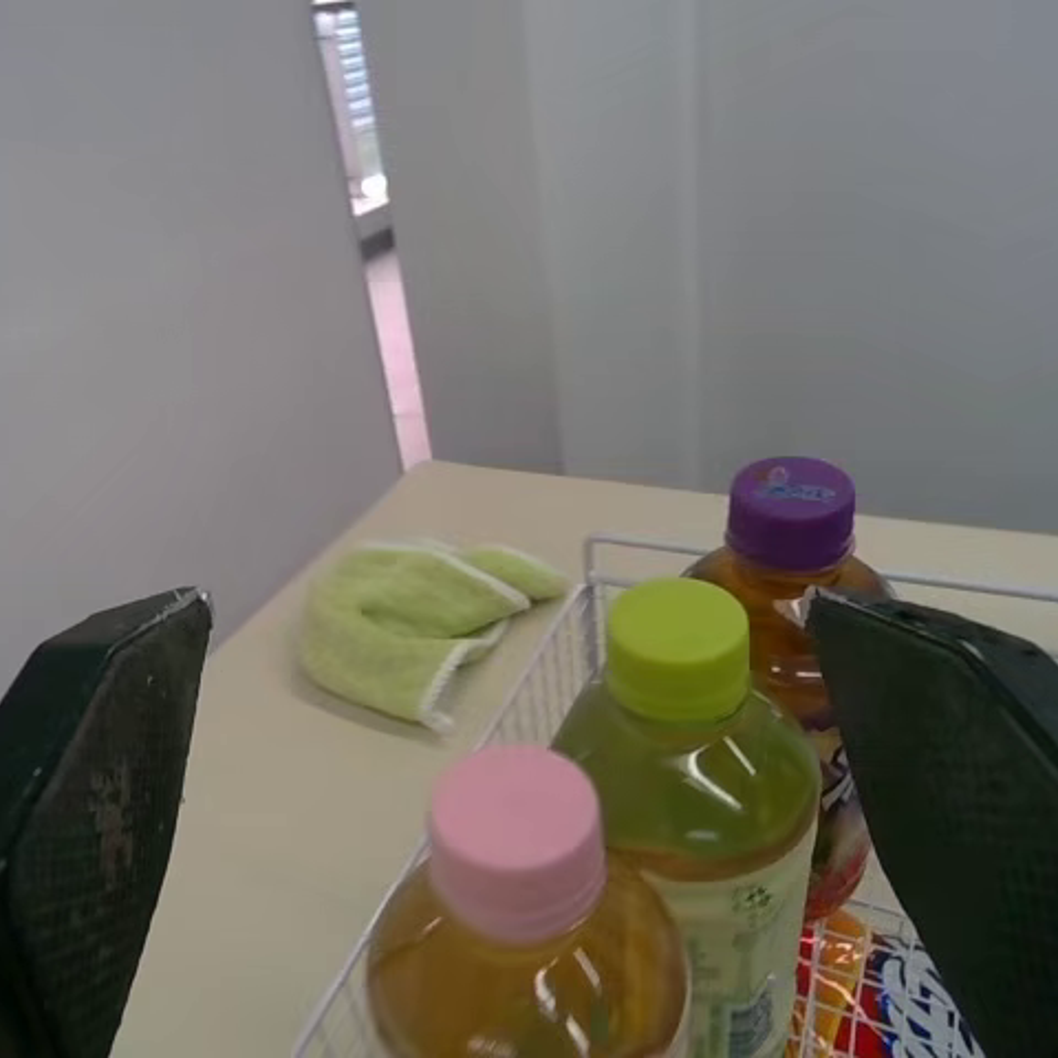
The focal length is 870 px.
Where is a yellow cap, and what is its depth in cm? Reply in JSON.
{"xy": [679, 633], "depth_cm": 17.6}
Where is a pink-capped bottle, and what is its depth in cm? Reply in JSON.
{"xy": [523, 946], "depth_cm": 14.6}
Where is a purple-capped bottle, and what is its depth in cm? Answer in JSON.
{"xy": [792, 505], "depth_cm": 21.0}
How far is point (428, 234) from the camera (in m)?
0.95
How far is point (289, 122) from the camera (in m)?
0.81
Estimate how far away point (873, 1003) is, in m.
0.30
